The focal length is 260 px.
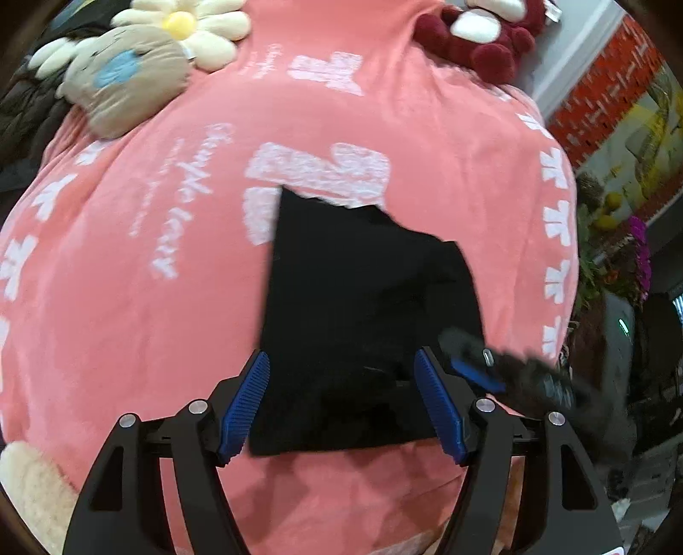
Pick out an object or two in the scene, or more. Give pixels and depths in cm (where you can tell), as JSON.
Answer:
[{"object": "pink blanket", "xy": [141, 324], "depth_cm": 19.4}, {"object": "cream fluffy cushion", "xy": [30, 490]}, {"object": "small black garment", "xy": [366, 308]}, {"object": "dark red plush", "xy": [482, 43]}, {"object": "white daisy", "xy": [220, 25]}]

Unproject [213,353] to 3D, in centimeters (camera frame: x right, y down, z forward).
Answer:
(-11.5, 6.0, 20.8)

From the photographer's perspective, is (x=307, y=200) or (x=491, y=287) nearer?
(x=307, y=200)

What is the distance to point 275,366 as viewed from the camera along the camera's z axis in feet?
0.65

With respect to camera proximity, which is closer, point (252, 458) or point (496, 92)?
point (252, 458)

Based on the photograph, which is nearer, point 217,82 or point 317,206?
point 317,206

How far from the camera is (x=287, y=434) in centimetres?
17.9

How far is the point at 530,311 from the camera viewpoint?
48.9 cm

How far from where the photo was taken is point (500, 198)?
1.614ft

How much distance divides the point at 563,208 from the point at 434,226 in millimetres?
439

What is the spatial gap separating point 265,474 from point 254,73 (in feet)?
2.79

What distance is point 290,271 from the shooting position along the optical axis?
0.24m

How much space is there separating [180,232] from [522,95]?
98.9cm

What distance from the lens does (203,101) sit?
395mm

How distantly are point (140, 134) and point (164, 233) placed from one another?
0.990ft

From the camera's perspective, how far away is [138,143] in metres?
0.31

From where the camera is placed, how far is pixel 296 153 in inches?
13.87

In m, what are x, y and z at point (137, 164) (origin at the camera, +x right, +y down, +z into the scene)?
(-0.320, -0.189, 0.284)
